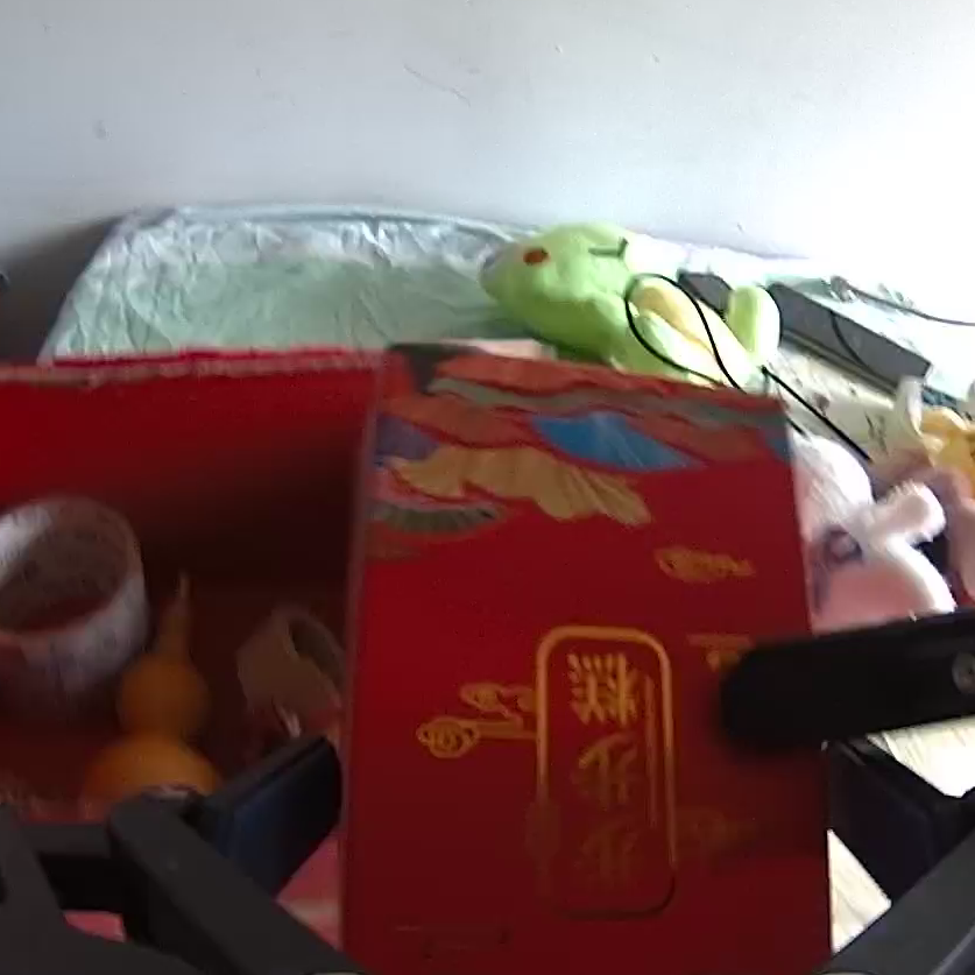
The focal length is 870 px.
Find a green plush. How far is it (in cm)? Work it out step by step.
Position in the image: (572, 287)
Endpoints: (497, 255), (770, 352)
Size in pixels = sqrt((770 - 497)^2 + (352 - 255)^2) = 290 px
Actual size: about 20.8 cm
Distance from the camera = focal length * actual size / size in pixels = 870 * 20.8 / 290 = 62.4 cm
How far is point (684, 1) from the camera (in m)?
0.642
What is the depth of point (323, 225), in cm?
69.3
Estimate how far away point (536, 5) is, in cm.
62.6
